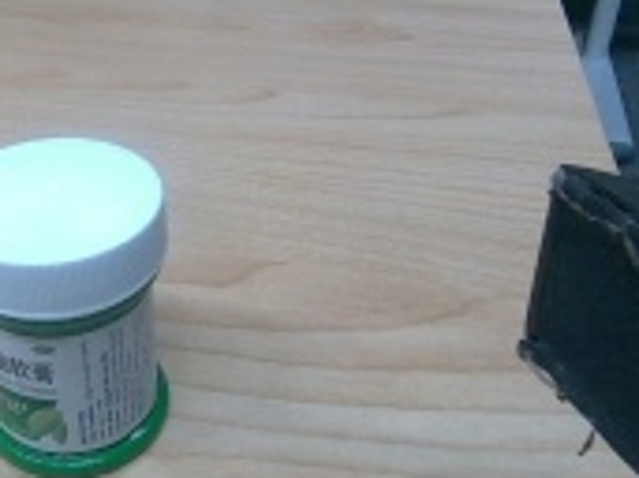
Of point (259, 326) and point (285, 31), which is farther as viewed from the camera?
point (285, 31)

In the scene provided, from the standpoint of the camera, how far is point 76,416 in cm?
14.8

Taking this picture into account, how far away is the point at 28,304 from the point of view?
0.416 ft

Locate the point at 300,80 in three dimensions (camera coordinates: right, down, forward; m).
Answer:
(-0.008, -0.059, 0.305)

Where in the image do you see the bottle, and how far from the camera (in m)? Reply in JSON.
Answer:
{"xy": [61, 300], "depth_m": 0.128}

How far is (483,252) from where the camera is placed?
0.228 metres

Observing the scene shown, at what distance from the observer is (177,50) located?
0.323 m

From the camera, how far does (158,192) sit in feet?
0.461

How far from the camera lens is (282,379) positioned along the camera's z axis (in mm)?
183

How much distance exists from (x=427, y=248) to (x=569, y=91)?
0.119 metres

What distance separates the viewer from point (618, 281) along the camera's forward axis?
91mm

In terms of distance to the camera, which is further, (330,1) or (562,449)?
(330,1)

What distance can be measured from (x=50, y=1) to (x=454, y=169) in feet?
0.695

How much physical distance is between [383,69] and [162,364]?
17.3cm

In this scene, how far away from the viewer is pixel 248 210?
0.766 ft

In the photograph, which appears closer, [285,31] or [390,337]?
[390,337]

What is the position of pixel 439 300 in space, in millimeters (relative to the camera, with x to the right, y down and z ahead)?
(27, 14, 211)

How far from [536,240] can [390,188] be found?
0.042 m
